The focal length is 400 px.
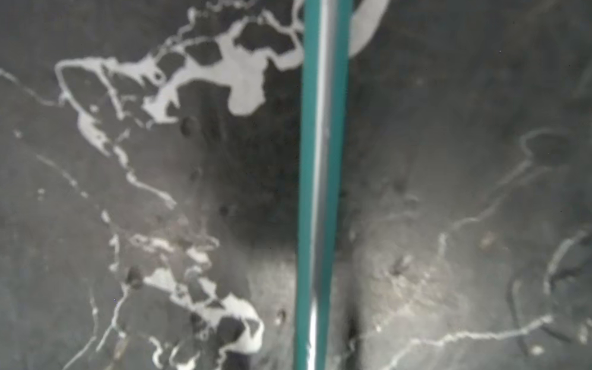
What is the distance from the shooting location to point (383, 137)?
0.235 ft

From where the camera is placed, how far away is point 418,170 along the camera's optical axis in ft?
0.245

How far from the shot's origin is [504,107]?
6.9 centimetres

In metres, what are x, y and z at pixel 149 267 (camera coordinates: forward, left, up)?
(0.086, 0.031, -0.016)

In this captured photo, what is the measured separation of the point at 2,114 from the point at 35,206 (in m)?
0.018

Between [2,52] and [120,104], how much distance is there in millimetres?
19

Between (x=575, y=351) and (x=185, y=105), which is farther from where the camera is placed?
(x=575, y=351)

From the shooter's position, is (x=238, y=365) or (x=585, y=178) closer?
(x=585, y=178)

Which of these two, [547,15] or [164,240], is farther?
[164,240]

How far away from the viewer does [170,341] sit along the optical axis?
0.096 m

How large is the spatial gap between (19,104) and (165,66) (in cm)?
2.7

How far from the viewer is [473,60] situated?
6.5cm

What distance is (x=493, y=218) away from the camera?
80mm

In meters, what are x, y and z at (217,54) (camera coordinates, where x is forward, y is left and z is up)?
(0.065, 0.013, 0.020)

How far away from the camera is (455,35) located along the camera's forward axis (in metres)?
0.064

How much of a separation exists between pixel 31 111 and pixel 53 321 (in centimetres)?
4.8

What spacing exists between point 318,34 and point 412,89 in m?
0.019

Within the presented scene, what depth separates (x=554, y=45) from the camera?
0.064 metres

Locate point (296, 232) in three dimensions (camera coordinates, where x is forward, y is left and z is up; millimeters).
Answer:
(81, 0, -9)

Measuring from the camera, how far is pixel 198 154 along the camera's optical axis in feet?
0.241
